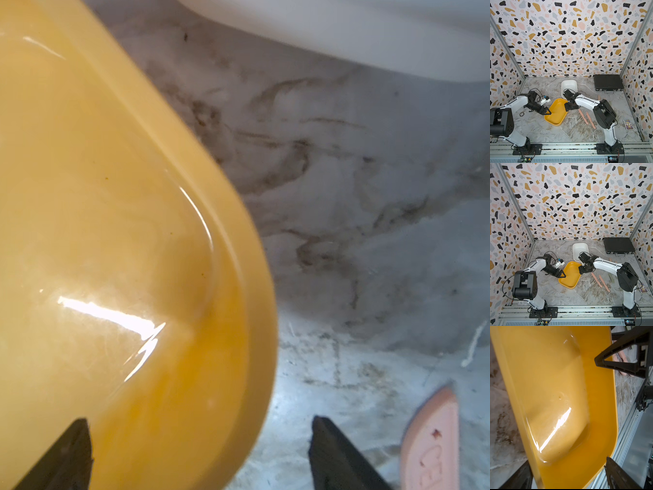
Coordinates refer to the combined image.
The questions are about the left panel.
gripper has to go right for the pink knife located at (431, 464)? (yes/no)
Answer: Yes.
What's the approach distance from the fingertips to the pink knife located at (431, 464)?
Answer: 1.7 cm.
